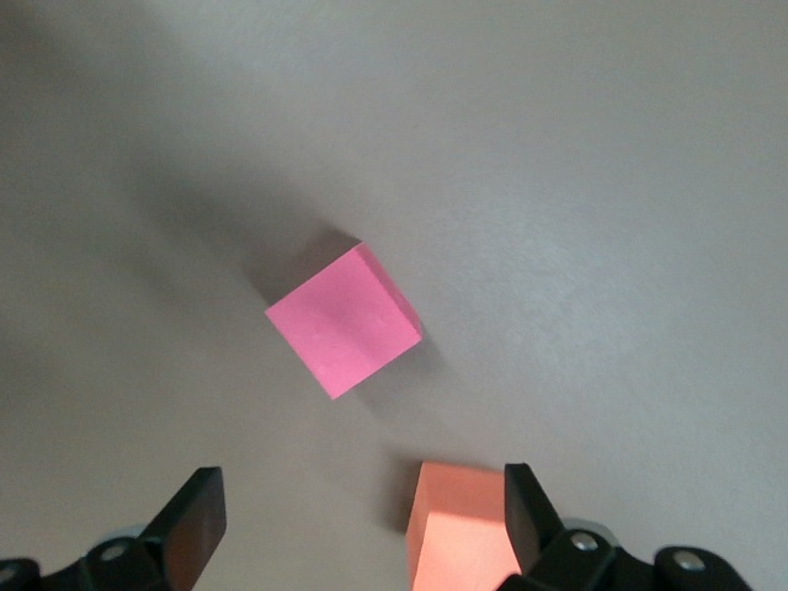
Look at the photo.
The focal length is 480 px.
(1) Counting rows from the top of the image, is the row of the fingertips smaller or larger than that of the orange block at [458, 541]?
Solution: smaller
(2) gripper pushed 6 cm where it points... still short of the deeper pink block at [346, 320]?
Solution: yep
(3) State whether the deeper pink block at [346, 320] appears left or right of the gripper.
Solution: left
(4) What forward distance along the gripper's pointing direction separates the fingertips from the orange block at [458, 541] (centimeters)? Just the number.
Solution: 9.4
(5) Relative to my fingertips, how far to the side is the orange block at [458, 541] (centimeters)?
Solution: right 4.7
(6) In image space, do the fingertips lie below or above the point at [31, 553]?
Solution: above
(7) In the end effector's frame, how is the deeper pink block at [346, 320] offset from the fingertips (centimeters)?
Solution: left 1.4 / up 3.8 / forward 8.9
